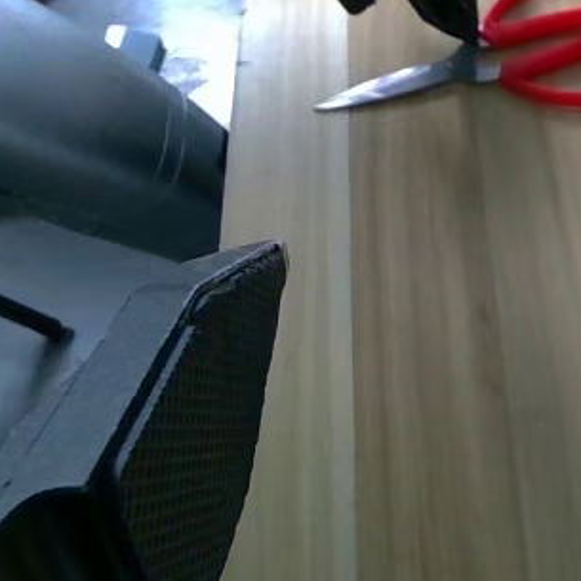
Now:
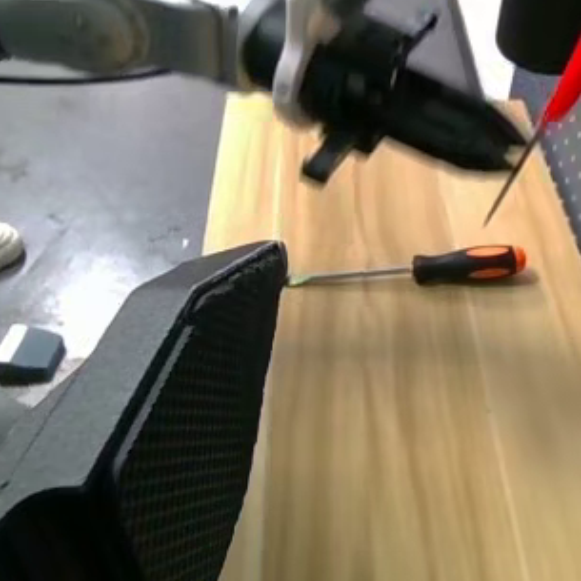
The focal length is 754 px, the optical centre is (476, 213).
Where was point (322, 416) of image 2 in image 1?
[412, 16]
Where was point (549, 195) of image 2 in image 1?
out of view
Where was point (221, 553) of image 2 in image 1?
on the gripper
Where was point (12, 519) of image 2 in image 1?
on the gripper
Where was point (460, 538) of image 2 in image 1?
out of view
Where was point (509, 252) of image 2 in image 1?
out of view
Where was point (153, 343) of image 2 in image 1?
on the gripper
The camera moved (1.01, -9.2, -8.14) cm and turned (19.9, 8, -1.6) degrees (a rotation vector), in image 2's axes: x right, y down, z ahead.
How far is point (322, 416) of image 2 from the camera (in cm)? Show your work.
In image 1: (412, 16)
Lens distortion: small
With the camera's turn undone = (412, 16) rotated by (-19.9, -8, 1.6) degrees = (308, 278)
Disparity in y = 278 - 416 = -138 px
Pixels from centre = 278 - 213 = 65 px
Depth = (focal length · move down - pixels from centre · move ahead) / disparity = (754 · (-9.2) - 65 · (-8.14)) / (-138) = (-6936.8 - (-529.1)) / (-138) = -6407.7 / (-138) = 46.4 cm
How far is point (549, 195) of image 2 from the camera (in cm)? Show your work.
In image 1: out of view, so can't triangulate
Estimated depth ≈ 66.0 cm
